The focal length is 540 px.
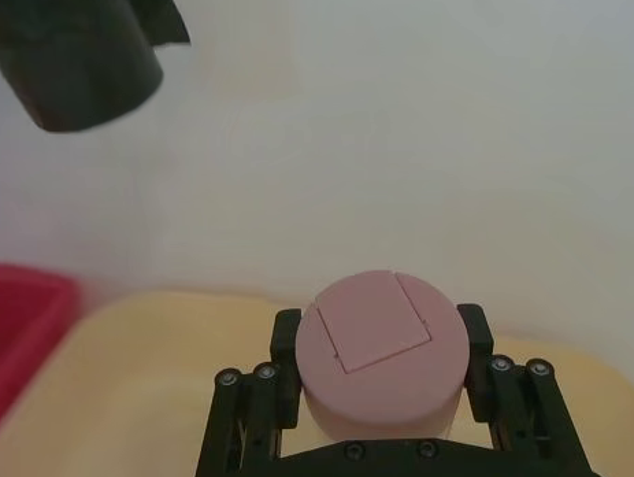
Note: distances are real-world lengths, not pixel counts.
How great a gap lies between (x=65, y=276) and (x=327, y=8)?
253 millimetres

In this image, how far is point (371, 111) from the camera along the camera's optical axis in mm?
290

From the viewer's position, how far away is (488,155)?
0.979 feet

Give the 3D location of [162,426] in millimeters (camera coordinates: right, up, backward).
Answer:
(-99, -122, -361)

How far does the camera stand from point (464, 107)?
0.932 feet

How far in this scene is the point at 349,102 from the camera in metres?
0.288

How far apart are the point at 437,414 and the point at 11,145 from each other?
295 millimetres

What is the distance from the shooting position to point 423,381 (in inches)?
5.71

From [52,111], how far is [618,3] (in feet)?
0.830

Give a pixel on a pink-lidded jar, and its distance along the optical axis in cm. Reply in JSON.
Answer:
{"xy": [386, 354], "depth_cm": 15.0}

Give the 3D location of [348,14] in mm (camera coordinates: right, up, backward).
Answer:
(16, 111, -262)

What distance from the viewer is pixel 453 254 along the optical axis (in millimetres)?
338

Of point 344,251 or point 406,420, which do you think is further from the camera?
point 344,251

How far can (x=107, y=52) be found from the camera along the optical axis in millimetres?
166

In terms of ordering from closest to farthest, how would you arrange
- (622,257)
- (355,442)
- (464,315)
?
(355,442)
(464,315)
(622,257)

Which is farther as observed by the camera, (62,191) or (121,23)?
(62,191)

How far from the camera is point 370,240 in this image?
1.112 ft

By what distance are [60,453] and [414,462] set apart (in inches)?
10.72
